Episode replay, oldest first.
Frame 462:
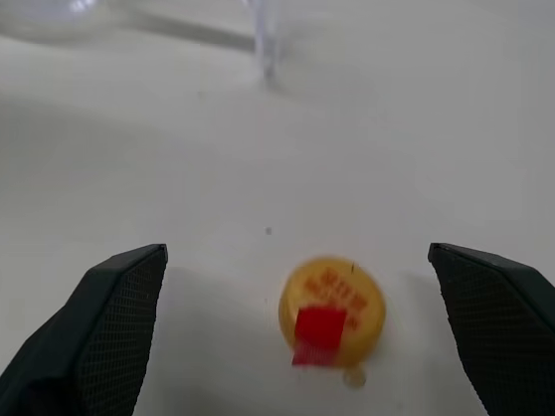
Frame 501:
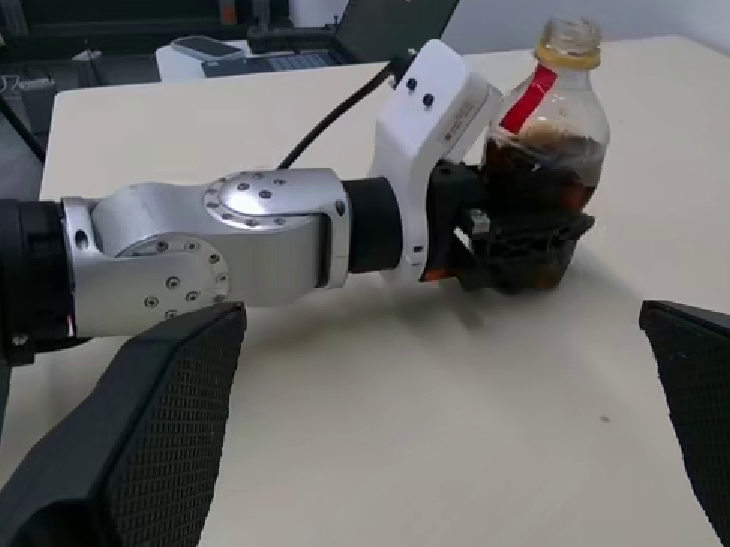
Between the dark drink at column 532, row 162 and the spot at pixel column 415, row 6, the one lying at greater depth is the spot at pixel column 415, row 6.
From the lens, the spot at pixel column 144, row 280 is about 238 mm away.
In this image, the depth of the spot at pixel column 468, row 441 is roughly 271 mm.
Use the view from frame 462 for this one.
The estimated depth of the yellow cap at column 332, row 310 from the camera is 98 mm.
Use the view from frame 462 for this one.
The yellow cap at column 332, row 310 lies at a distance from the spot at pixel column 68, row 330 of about 60 mm.
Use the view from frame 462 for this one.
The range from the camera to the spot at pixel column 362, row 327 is 97 mm.
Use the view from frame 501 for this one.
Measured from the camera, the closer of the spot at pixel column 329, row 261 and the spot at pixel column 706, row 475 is the spot at pixel column 706, row 475.
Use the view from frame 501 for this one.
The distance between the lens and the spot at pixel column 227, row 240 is 247 mm.
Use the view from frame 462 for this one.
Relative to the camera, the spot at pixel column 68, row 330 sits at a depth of 60 mm.
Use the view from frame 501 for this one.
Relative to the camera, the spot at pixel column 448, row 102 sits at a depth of 252 mm.
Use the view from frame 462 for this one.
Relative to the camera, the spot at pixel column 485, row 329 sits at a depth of 80 mm.
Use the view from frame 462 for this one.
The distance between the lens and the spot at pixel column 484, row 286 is 81 mm.
